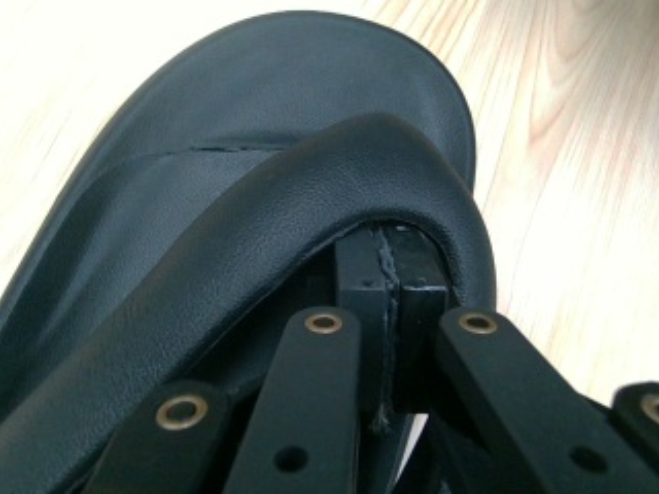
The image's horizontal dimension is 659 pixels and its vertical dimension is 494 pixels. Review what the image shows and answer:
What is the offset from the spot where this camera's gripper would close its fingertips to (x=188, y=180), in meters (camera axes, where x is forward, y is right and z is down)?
(0.017, -0.051, -0.026)

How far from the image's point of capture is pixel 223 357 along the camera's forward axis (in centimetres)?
8.6

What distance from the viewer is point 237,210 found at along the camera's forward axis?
0.086 meters

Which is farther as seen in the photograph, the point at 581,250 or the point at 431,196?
the point at 581,250

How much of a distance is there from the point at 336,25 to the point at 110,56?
8.0 cm

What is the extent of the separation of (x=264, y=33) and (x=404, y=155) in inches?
3.55

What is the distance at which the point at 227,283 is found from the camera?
0.081 m

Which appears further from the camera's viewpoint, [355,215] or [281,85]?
[281,85]

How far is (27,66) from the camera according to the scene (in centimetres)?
14.1

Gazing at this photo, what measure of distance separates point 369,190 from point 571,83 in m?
0.150

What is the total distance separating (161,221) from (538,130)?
0.149 meters

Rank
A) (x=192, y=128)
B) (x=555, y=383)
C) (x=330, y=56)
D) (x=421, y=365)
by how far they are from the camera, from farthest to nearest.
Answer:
(x=330, y=56), (x=192, y=128), (x=421, y=365), (x=555, y=383)

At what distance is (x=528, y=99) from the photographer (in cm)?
18.4

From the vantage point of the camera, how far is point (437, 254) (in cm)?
9.7

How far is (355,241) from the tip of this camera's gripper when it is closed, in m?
0.020

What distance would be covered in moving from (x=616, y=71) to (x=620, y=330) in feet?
0.384

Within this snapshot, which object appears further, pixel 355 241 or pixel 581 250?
pixel 581 250

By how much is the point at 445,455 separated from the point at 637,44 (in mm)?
224

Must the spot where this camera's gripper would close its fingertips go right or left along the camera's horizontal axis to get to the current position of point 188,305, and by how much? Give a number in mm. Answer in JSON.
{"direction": "left", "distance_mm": 35}

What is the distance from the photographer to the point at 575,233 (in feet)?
0.567

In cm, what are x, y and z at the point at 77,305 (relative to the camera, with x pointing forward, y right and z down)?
(11.3, -6.4, 1.5)

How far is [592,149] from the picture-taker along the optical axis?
0.186 metres

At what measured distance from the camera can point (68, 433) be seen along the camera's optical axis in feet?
0.231

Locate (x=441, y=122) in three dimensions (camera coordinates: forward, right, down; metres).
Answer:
(0.165, 0.041, -0.046)

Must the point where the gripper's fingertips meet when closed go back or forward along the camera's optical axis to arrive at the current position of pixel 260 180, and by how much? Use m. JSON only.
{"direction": "back", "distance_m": 0.022}

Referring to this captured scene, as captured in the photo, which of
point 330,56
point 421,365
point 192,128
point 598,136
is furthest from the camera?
point 598,136

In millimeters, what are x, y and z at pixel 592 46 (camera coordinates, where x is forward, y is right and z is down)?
(200, 118, -91)
